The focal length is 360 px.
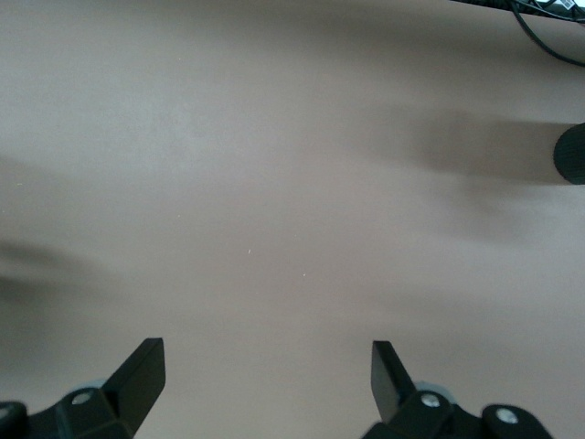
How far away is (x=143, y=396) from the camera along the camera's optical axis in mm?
129

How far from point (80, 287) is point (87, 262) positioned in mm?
46

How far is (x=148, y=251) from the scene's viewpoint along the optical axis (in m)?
0.59

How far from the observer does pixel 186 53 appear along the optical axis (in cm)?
56.6

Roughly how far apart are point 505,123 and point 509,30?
0.461 ft

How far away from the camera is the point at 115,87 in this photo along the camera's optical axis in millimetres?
575

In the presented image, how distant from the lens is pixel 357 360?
0.59 metres

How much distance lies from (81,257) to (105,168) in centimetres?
15.7

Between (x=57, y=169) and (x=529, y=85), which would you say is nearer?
(x=529, y=85)

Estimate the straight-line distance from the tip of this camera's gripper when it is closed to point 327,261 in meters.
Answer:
0.42

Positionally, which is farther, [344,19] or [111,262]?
[111,262]

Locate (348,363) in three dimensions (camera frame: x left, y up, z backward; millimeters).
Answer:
(-90, -238, -588)

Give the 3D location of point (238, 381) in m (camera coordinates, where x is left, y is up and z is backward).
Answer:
(0.096, -0.274, -0.599)

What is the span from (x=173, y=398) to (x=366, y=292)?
0.38 meters

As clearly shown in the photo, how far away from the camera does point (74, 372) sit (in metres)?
0.61

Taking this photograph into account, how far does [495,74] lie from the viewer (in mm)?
547

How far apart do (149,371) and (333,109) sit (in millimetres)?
501

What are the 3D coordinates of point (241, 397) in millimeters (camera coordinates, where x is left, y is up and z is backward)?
(91, -301, -600)

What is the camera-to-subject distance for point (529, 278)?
56.5cm

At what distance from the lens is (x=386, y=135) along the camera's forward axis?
56.1 centimetres

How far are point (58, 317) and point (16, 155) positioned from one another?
285mm

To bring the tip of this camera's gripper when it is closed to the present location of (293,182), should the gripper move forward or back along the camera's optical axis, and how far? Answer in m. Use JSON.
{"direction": "forward", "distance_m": 0.409}

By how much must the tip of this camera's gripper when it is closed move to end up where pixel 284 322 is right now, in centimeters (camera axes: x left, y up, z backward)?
(0.6, -10.9, -42.4)

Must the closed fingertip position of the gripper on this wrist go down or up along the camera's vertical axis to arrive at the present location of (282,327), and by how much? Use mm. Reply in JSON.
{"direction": "down", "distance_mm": 118}
